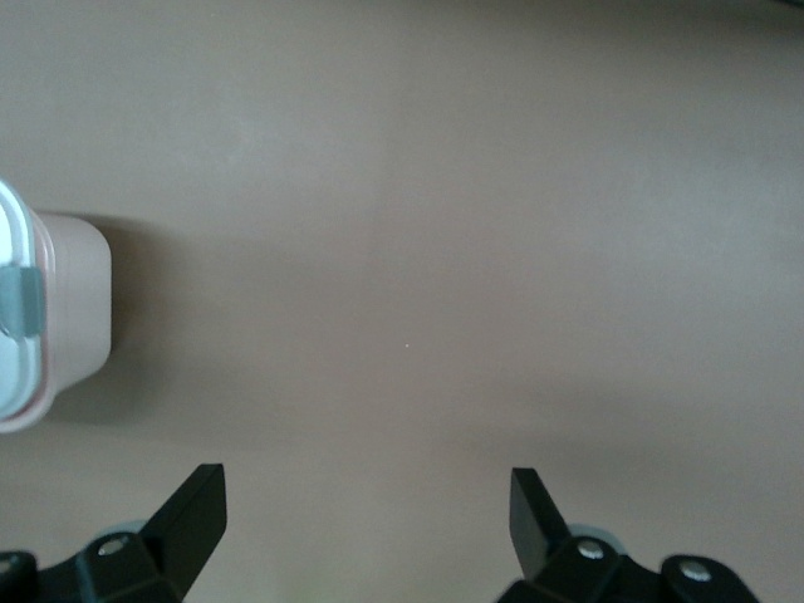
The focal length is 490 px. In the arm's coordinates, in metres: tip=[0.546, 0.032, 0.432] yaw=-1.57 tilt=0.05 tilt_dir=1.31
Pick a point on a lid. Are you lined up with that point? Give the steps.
Lid: pixel (20, 277)
Spot straight below the gripper: (408, 315)
Error right in the image ≈ -0.348 m
Error up in the image ≈ 0.061 m
Image right, in the arm's axes = (cos(yaw), sin(yaw)) = (cos(-1.57), sin(-1.57)) = (0.001, -1.000)
Image up, in the arm's axes = (-sin(yaw), cos(yaw)) = (1.000, 0.001)
Move = error right × image right + error up × image up = -0.348 × (0.001, -1.000) + 0.061 × (1.000, 0.001) = (0.061, 0.348) m
New position = tip + move = (0.546, 0.032) + (0.061, 0.348) = (0.607, 0.380) m
Distance to move = √(0.061² + 0.348²) = 0.353 m
Lined up (within 0.02 m)? 0.353 ≥ 0.02, so no
